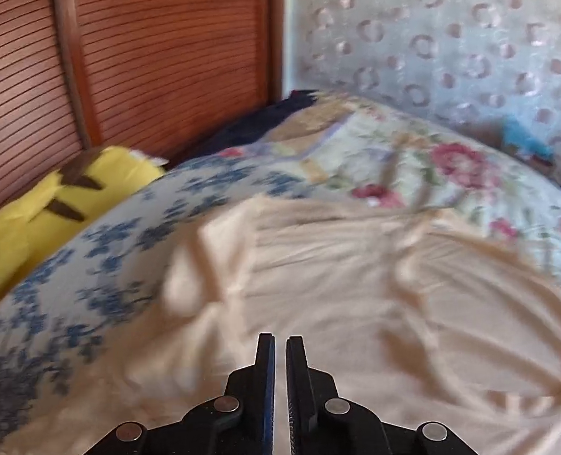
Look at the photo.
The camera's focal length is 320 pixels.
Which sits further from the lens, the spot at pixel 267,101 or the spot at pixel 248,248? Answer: It would be the spot at pixel 267,101.
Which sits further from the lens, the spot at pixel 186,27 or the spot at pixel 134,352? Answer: It would be the spot at pixel 186,27.
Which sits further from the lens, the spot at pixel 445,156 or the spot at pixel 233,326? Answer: It would be the spot at pixel 445,156.
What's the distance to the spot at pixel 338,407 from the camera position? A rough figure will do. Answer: About 7 cm from the camera.
